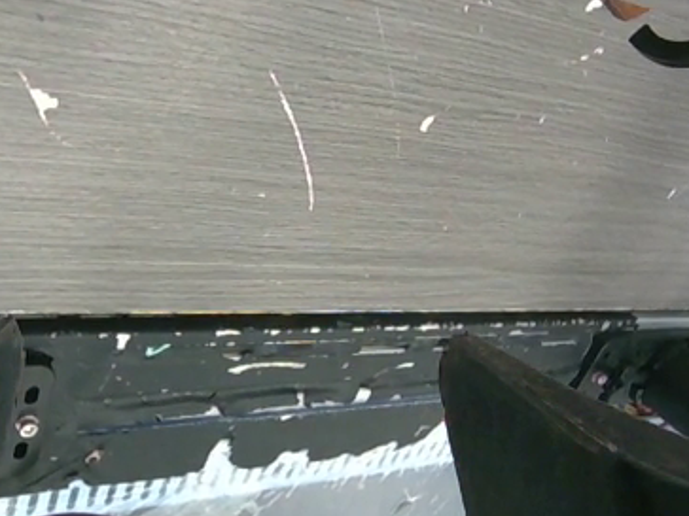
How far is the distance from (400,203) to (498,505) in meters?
0.28

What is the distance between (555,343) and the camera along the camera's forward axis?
0.56 metres

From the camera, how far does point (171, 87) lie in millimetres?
294

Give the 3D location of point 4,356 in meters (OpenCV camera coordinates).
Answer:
(-0.064, 0.019, 0.133)

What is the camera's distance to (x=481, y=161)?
414mm

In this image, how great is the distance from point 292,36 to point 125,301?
0.14 meters

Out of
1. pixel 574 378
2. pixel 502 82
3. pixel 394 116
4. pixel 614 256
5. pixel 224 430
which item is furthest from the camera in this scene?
pixel 574 378

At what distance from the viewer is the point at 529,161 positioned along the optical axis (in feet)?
1.43

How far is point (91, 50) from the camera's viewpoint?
0.27 m

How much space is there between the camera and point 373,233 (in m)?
0.40

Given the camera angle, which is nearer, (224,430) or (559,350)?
(224,430)

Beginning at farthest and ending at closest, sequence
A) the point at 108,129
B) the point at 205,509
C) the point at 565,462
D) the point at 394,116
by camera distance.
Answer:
the point at 205,509 → the point at 394,116 → the point at 108,129 → the point at 565,462

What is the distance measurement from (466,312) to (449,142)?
0.436ft

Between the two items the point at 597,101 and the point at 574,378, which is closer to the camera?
the point at 597,101

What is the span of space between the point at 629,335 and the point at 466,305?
187 millimetres

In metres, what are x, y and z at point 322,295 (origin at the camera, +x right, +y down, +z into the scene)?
(-0.013, 0.021, 0.406)

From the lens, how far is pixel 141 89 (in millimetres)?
287

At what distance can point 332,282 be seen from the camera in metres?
0.40

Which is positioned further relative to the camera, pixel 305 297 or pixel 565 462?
pixel 305 297

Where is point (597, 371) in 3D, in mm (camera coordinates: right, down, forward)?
(191, 87, 598)

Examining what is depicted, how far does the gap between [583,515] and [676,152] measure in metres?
0.46

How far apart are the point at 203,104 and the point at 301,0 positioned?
0.193ft

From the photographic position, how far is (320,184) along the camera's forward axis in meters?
0.36
